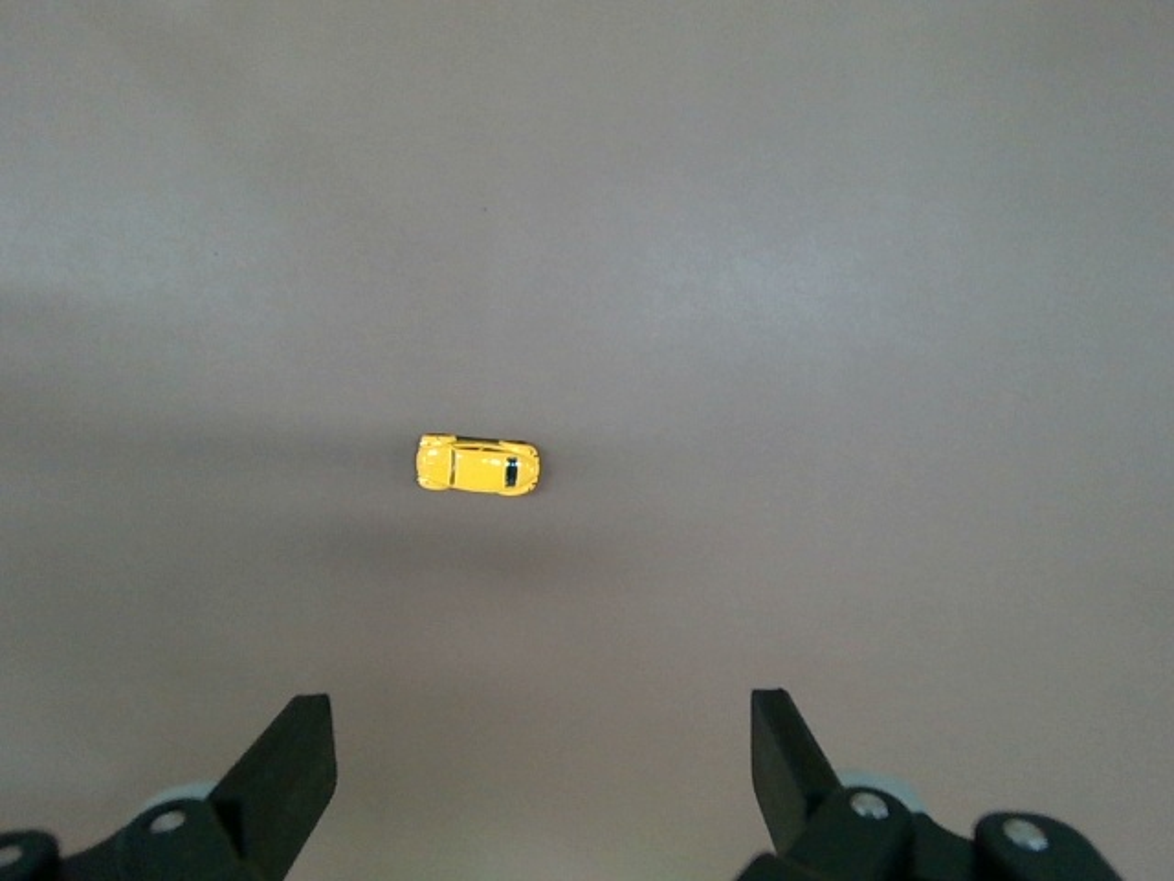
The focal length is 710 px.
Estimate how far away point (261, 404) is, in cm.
63.7
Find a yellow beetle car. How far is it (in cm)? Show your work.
Pixel: (450, 463)
Opposite edges: (416, 460), (537, 469)
Span in the image = sqrt((537 - 416)**2 + (469 - 460)**2) = 121 px
Physical span ~ 10.2 cm
Distance = focal length * physical span / span in the image = 710 * 10.2 / 121 = 59.9 cm
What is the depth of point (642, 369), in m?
0.609
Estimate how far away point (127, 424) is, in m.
0.648
